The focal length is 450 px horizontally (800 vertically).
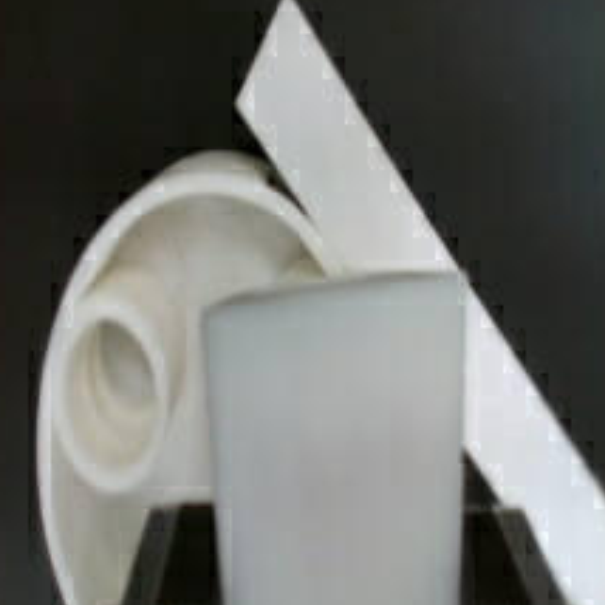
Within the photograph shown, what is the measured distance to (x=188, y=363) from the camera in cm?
15.3

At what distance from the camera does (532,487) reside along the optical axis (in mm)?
136

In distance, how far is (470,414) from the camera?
0.132 metres

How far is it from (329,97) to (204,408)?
77mm

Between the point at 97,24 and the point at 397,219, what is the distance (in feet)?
0.327

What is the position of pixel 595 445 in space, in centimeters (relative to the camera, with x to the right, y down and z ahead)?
(11.0, 3.0, 16.8)

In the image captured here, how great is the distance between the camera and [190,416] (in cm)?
15.6

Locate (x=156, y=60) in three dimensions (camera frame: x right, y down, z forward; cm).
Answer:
(-4.7, -4.4, 14.4)

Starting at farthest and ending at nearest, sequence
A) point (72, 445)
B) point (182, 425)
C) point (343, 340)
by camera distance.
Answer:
point (182, 425), point (72, 445), point (343, 340)

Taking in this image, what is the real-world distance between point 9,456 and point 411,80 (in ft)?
0.523

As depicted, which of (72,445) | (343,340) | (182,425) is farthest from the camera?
(182,425)

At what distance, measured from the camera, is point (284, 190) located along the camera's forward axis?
0.131m

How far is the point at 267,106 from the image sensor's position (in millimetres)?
117

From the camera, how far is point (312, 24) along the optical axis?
5.64 inches

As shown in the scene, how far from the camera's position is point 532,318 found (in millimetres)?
160

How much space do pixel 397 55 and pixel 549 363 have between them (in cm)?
8.4

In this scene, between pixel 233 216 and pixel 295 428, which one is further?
pixel 233 216

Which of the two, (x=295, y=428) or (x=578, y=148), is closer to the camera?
(x=295, y=428)

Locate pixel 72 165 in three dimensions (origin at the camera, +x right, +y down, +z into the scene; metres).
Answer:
(-0.076, -0.025, 0.148)

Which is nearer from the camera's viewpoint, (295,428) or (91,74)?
(295,428)

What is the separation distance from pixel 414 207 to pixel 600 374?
0.095 m

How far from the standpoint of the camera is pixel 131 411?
152mm

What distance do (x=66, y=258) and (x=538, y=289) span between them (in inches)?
6.44
